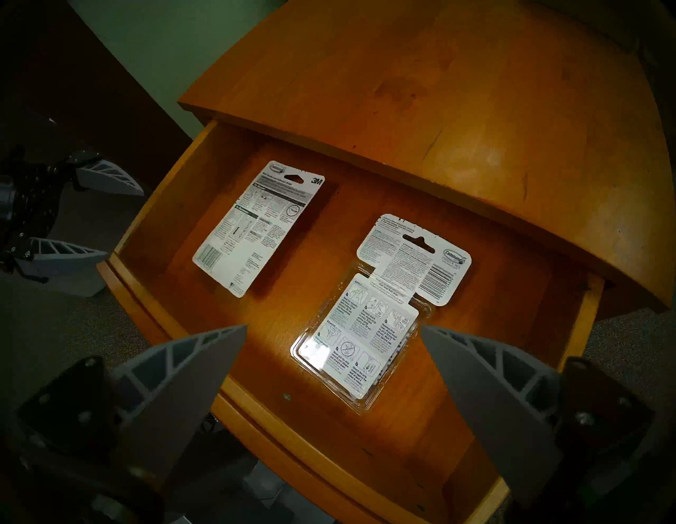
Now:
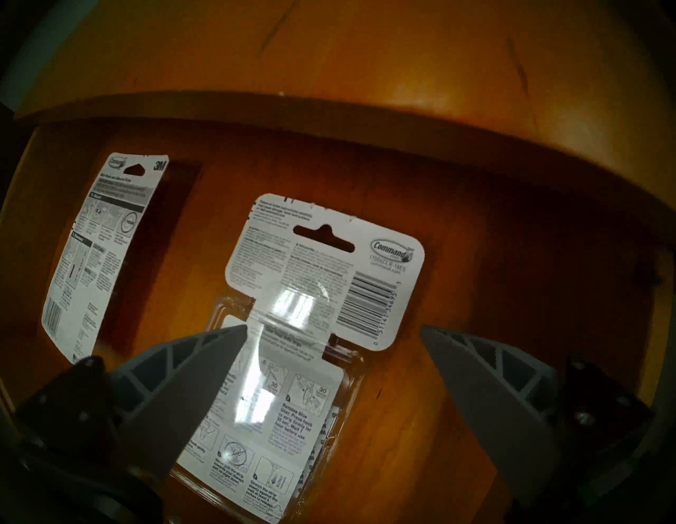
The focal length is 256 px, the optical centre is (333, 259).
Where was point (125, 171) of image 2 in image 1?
[285, 177]
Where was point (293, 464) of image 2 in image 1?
[381, 358]
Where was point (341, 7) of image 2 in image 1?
[460, 143]
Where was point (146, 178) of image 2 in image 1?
[305, 186]
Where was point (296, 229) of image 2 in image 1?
[404, 236]
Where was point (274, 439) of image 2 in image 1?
[373, 342]
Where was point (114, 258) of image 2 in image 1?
[280, 229]
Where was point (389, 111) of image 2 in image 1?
[472, 198]
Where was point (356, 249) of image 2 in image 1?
[435, 252]
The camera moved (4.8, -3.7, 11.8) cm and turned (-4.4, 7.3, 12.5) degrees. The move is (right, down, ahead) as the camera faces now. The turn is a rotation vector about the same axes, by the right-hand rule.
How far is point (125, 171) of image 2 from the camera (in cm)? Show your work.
Same point in image 1: (285, 177)
Lens distortion: too large to triangulate
Depth ≈ 19.2 cm
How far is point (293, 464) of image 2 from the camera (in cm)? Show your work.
Same point in image 1: (381, 358)
Lens distortion: too large to triangulate
Depth ≈ 11.0 cm
